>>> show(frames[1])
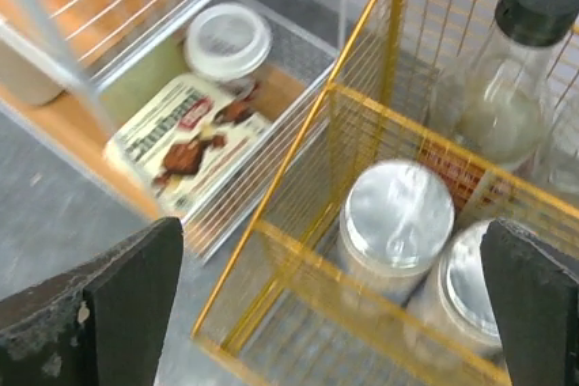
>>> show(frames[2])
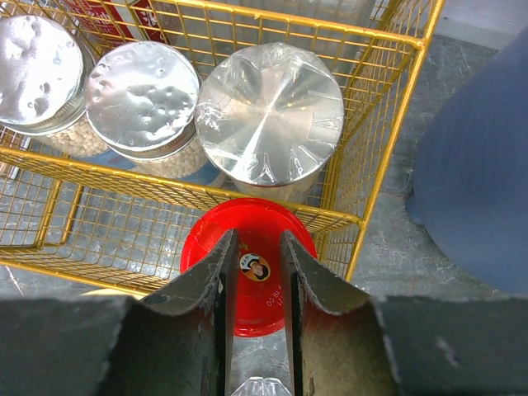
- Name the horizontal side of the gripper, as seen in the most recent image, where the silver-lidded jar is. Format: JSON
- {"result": "left"}
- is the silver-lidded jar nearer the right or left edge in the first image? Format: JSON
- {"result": "right"}
